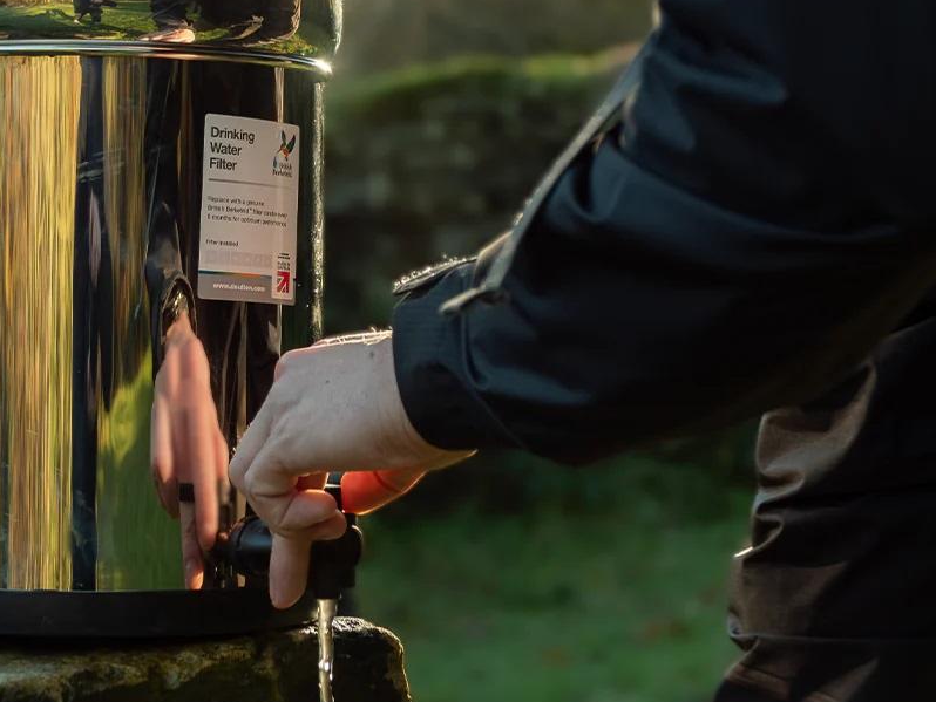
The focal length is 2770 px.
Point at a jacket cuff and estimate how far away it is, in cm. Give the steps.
Location: (441, 366)
Edge pixels: (422, 281), (458, 449)
Apparent span = √((458 - 422)² + (449 - 281)²) = 172 px
Real span ≈ 7.3 cm
Distance = focal length · real span / apparent span = 2770 · 7.3 / 172 = 117.6 cm
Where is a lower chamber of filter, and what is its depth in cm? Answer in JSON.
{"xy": [73, 613], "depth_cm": 140.2}
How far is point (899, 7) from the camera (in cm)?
106.4
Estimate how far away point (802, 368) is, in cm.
113.0
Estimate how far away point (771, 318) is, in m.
1.102
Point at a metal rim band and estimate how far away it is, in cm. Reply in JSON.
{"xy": [87, 49], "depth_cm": 139.2}
